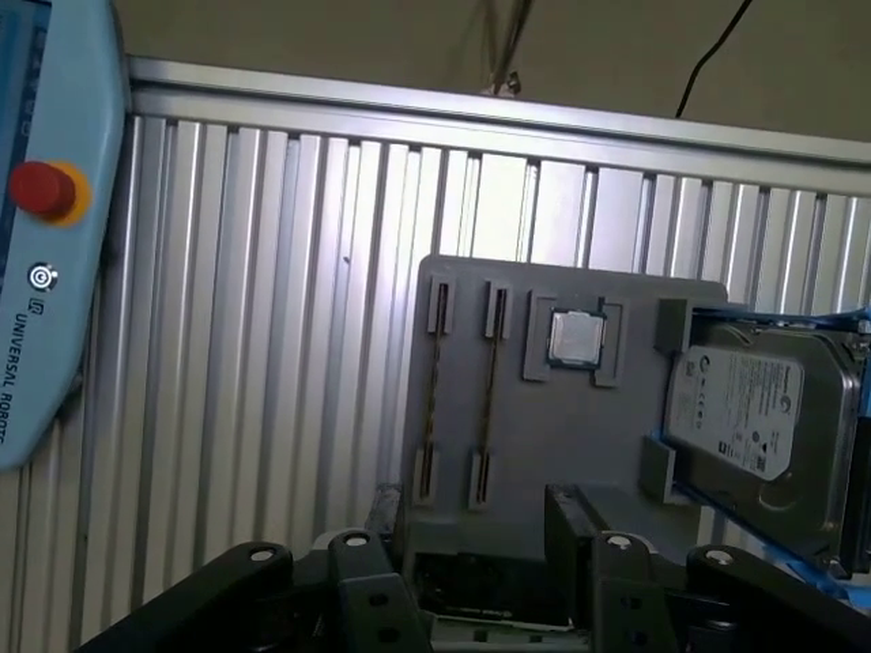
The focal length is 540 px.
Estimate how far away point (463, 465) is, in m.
0.36
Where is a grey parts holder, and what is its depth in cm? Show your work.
Position in the image: (509, 422)
Edges: (408, 402), (661, 424)
Apparent size = sqrt((661 - 408)^2 + (424 - 402)^2) = 254 px
Real size ≈ 17.0 cm
Distance = focal length * real size / apparent size = 540 * 17.0 / 254 = 36.1 cm
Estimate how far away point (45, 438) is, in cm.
35.7
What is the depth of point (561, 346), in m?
0.34
